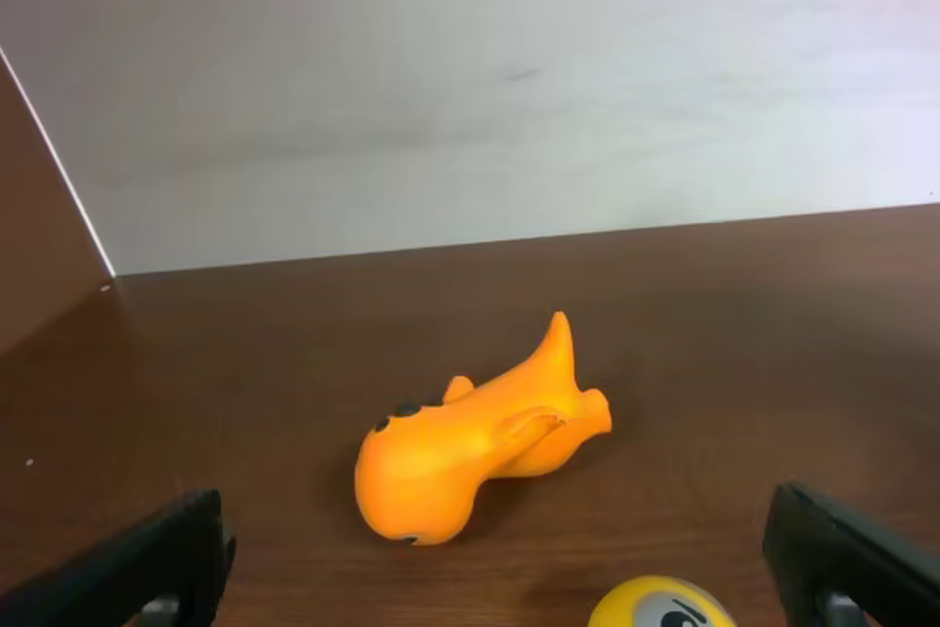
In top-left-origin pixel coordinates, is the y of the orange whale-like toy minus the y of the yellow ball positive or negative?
negative

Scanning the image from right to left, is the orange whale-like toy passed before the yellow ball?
no

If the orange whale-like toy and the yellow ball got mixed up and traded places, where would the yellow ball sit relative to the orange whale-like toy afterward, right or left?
left

